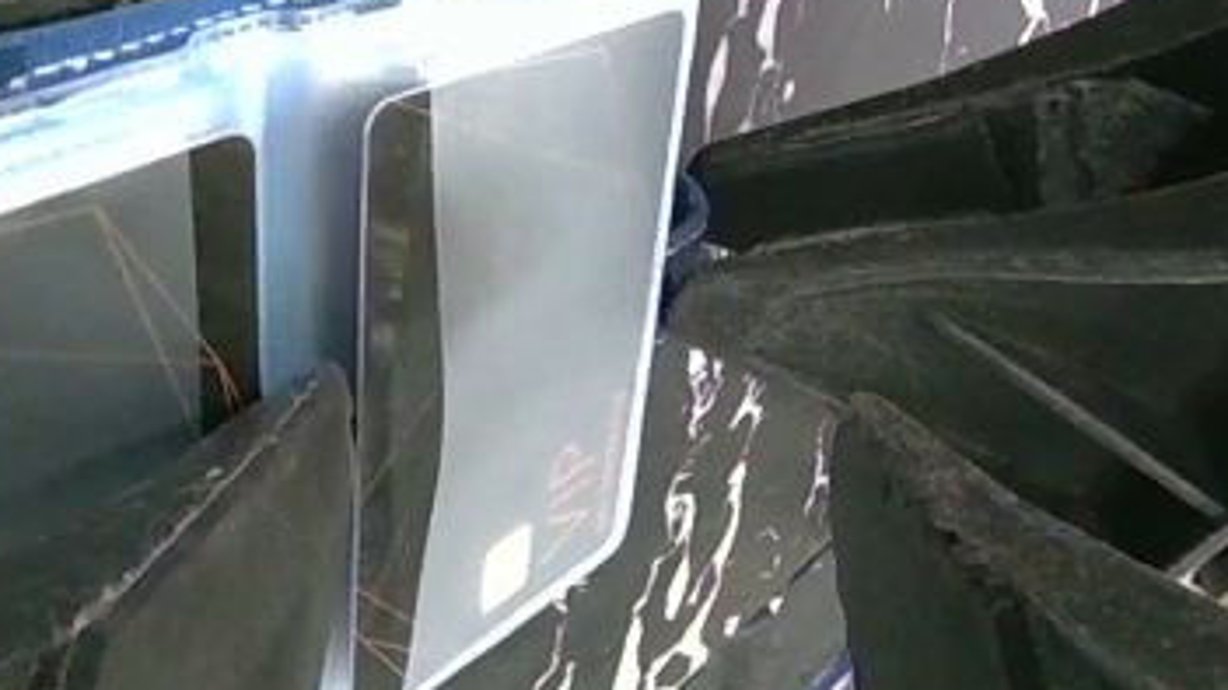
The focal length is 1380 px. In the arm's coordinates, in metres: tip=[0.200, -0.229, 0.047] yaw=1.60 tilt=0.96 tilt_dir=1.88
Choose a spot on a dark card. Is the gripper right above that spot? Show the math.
Dark card: at (523, 264)
Spot straight below the gripper: (444, 339)
Error right in the image ≈ 0.015 m
Error up in the image ≈ 0.003 m
Image right, in the arm's axes = (cos(yaw), sin(yaw)) = (cos(1.60), sin(1.60)) = (-0.029, 1.000)
Image up, in the arm's axes = (-sin(yaw), cos(yaw)) = (-1.000, -0.029)
Move = error right × image right + error up × image up = 0.015 × (-0.029, 1.000) + 0.003 × (-1.000, -0.029) = (-0.003, 0.015) m
New position = tip + move = (0.200, -0.229) + (-0.003, 0.015) = (0.197, -0.214) m
Length of the move = √((-0.003)² + 0.015²) = 0.015 m
Lined up (within 0.02 m)? 0.015 < 0.02, so yes
